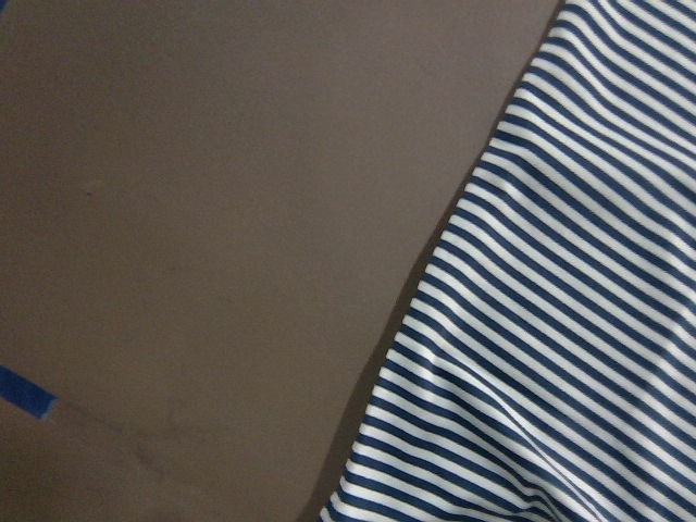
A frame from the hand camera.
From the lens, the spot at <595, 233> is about 18.4 centimetres away.
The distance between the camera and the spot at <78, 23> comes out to 19.0 centimetres.
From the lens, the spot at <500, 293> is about 18.3 centimetres away.
